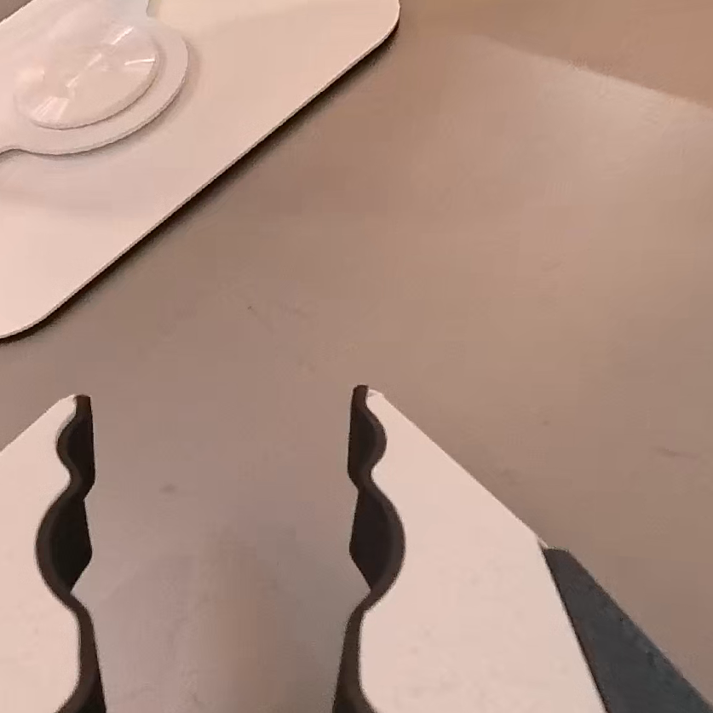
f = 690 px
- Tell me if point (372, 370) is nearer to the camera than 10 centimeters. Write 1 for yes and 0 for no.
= 0
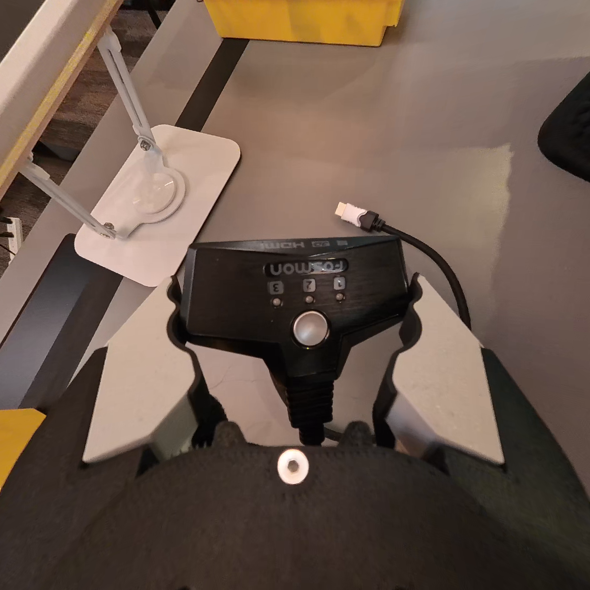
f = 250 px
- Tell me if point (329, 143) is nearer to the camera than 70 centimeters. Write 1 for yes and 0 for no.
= 1
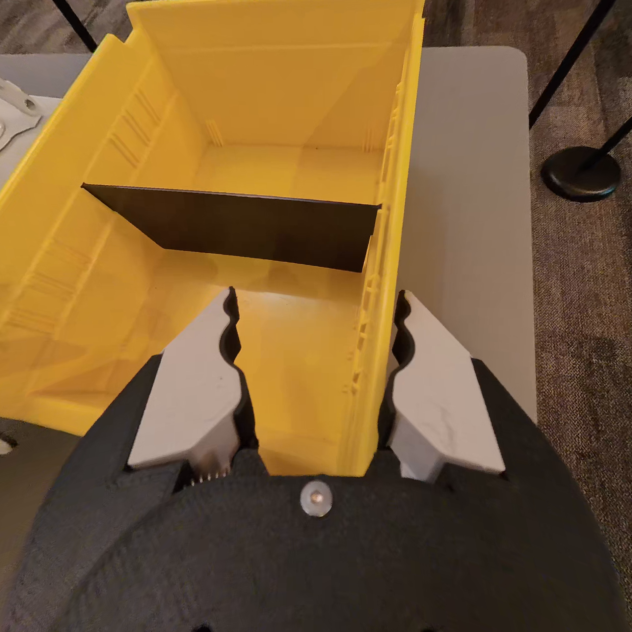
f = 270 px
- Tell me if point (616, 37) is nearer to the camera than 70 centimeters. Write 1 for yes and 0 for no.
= 0
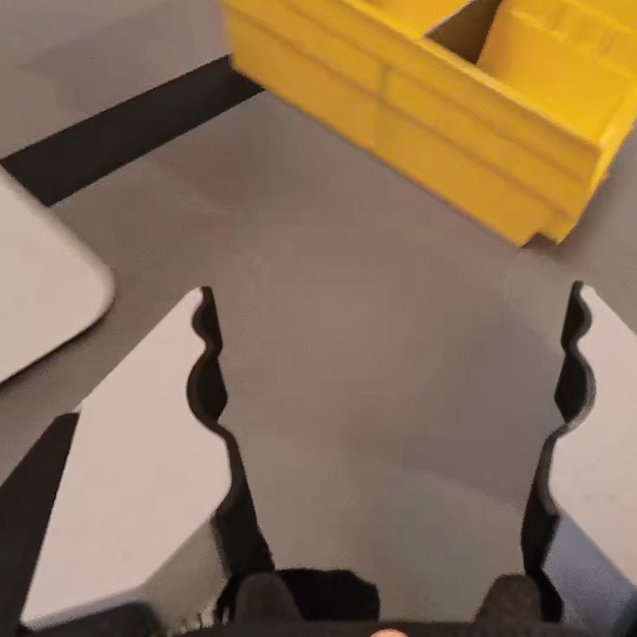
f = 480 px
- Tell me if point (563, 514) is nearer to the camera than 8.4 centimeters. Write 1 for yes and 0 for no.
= 1
